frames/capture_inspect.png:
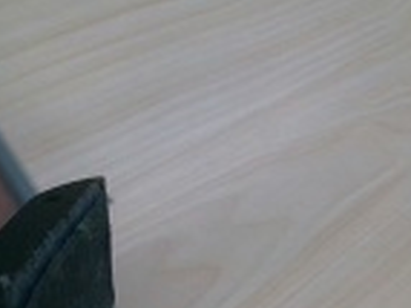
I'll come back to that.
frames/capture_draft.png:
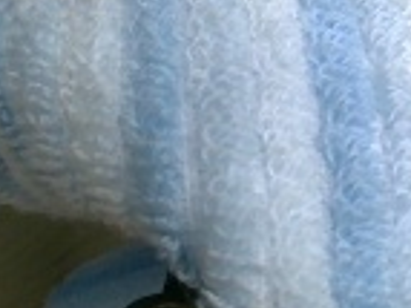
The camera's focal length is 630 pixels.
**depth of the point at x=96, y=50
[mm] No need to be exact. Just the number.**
77

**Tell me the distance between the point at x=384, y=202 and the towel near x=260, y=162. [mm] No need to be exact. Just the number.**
15

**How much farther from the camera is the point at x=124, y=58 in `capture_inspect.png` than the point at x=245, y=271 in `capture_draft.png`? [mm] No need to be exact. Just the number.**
240

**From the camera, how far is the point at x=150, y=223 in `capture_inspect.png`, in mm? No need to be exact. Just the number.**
270

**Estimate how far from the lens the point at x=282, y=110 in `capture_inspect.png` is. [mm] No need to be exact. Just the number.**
315

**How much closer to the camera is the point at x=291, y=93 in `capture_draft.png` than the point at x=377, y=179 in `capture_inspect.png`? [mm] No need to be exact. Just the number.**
233

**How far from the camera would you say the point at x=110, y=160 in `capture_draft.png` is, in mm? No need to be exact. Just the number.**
76

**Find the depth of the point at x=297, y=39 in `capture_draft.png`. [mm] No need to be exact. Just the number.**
74

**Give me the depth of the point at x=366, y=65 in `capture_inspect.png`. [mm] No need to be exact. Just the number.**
344

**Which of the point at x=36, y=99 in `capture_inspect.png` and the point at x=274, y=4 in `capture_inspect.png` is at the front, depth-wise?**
point at x=36, y=99 in `capture_inspect.png`

